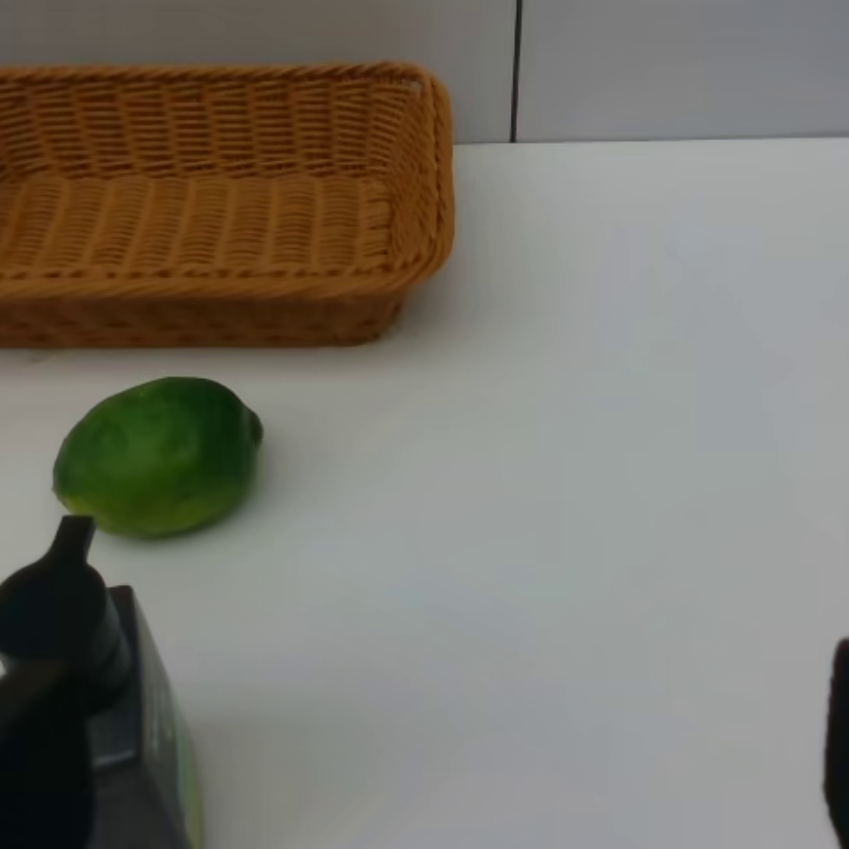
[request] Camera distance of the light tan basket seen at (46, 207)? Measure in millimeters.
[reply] 645 mm
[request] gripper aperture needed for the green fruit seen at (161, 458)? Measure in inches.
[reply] 3.2 in
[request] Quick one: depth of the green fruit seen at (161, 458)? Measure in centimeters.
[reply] 44.2 cm
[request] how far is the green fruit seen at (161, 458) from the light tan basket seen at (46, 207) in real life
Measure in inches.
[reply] 10.8 in
